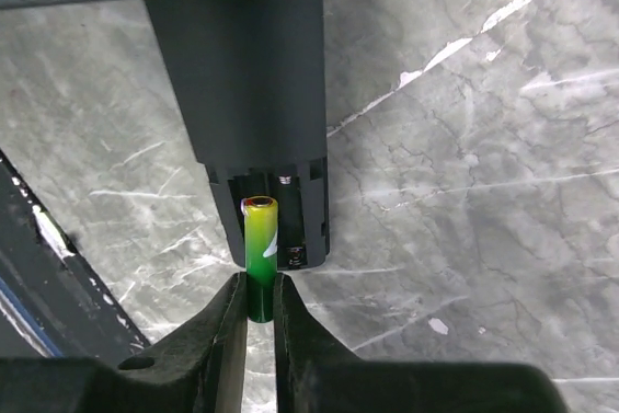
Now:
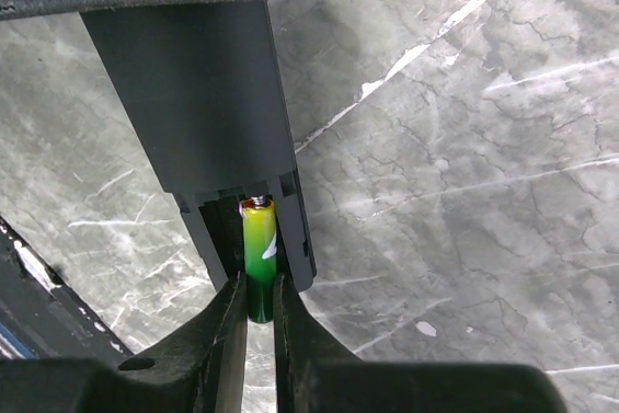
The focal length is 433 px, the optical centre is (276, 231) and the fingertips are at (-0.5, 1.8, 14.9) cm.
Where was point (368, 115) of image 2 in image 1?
[403, 105]
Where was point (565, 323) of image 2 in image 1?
[579, 330]
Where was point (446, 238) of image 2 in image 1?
[468, 234]
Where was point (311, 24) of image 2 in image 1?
[357, 10]
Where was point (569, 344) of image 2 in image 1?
[581, 353]
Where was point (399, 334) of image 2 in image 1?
[410, 330]
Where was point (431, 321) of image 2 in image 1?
[443, 319]
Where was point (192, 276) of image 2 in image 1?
[208, 255]
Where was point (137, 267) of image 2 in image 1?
[154, 241]
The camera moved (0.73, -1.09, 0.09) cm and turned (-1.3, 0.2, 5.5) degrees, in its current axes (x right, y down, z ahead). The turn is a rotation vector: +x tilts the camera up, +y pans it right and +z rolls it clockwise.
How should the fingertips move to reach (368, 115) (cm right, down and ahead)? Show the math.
Match in image 1: (403, 105)
Lens distortion: small
Corrected for the turn = (403, 105) rotated by (1.3, -0.2, -5.5) degrees = (389, 83)
Shift in y = 83 - 115 = -32 px
Pixels from centre = 83 - 231 = -148 px
Depth = (focal length * move down - pixels from centre * move ahead) / shift = (433 * (-1.09) - (-148) * 0.09) / (-32) = (-471.97 - (-13.32)) / (-32) = -458.65 / (-32) = 14.3 cm
Right of the camera = (x - centre x) * depth / focal length = (368 - 276) * 14.3 / 433 = 3.0 cm
Down from the camera = (y - centre y) * depth / focal length = (115 - 231) * 14.3 / 433 = -3.8 cm
From the fingertips = (right, down, depth) - fingertips = (3.0, -3.8, 14.3) - (-0.5, 1.8, 14.9) = (3.5, -5.6, -0.6) cm
If I closed now, would that point be between the fingertips? no
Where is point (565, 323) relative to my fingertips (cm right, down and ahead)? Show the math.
Match in image 1: (579, 330)
Lens distortion: small
Corrected for the turn = (579, 330) rotated by (1.3, -0.2, -5.5) degrees = (583, 290)
Shift in y = 290 - 323 = -33 px
Pixels from centre = 290 - 231 = 59 px
Depth = (focal length * move down - pixels from centre * move ahead) / shift = (433 * (-1.09) - 59 * 0.09) / (-33) = (-471.97 - 5.31) / (-33) = -477.28 / (-33) = 14.5 cm
Right of the camera = (x - centre x) * depth / focal length = (565 - 276) * 14.5 / 433 = 9.7 cm
Down from the camera = (y - centre y) * depth / focal length = (323 - 231) * 14.5 / 433 = 3.1 cm
From the fingertips = (right, down, depth) - fingertips = (9.7, 3.1, 14.5) - (-0.5, 1.8, 14.9) = (10.2, 1.3, -0.4) cm
If I closed now, would that point be between the fingertips? no
